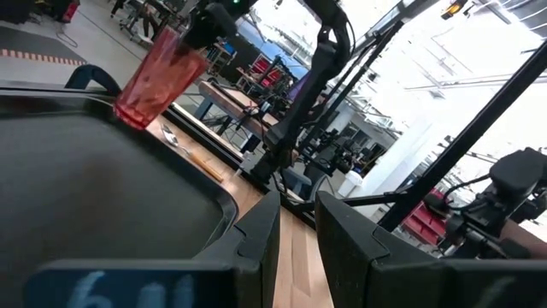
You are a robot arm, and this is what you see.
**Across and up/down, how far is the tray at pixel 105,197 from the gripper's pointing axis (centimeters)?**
It's 23.1 centimeters left and 11.6 centimeters down.

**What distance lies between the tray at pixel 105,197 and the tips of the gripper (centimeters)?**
Around 33.9 centimeters to the tray at pixel 105,197.

